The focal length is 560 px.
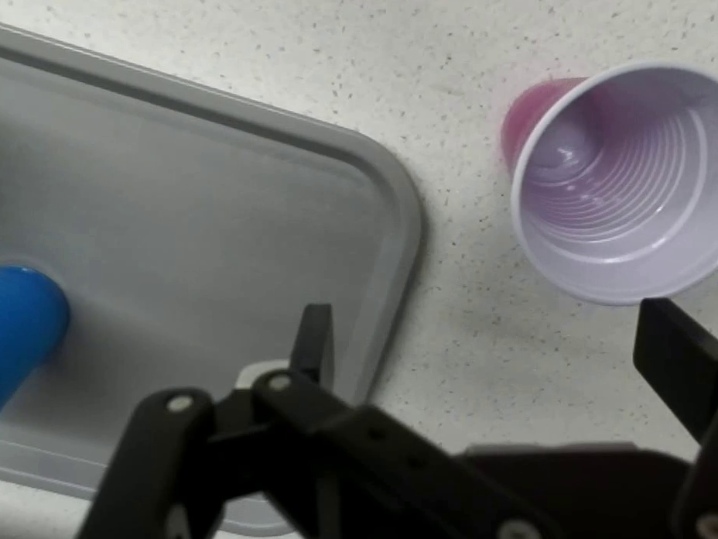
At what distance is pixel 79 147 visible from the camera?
1.063ft

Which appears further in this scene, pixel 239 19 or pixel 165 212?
pixel 165 212

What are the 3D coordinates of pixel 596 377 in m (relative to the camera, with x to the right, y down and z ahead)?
(0.157, 0.071, 0.369)

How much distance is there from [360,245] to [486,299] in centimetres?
8.7

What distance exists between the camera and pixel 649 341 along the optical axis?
15.2 cm

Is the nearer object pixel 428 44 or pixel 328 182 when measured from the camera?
pixel 428 44

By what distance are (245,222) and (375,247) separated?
78mm

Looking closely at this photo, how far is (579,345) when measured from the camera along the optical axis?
0.36 metres

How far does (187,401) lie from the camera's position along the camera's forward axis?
10.8 cm

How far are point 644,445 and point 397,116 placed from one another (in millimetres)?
285

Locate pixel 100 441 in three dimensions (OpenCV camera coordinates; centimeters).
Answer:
(-18.2, 12.2, 40.9)

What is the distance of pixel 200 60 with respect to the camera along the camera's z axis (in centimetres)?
30.4

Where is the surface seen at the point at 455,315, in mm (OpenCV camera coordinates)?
(61, 29, 357)

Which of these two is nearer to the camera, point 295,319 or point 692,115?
point 692,115

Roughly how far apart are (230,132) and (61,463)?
276mm

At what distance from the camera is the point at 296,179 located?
32.4 centimetres

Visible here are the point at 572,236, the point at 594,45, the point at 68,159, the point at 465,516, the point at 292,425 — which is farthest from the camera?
the point at 68,159

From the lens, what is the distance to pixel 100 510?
8.1cm

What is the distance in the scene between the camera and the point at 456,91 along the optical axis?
0.993 ft

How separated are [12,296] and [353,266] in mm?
192

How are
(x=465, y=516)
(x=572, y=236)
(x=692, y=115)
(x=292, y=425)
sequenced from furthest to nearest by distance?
(x=572, y=236) > (x=692, y=115) > (x=292, y=425) > (x=465, y=516)

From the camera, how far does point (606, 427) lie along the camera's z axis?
385mm

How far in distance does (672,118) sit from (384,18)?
14.8cm
